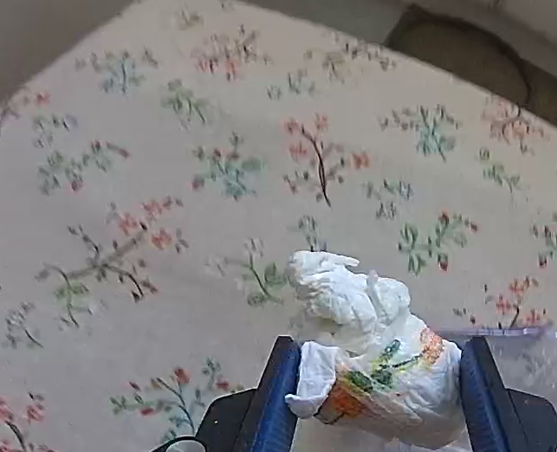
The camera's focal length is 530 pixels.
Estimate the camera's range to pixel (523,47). Depth: 83 cm.
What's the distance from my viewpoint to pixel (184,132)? The depth is 30 cm.
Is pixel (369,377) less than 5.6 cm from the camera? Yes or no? no
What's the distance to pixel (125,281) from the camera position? I'd say 25 cm.
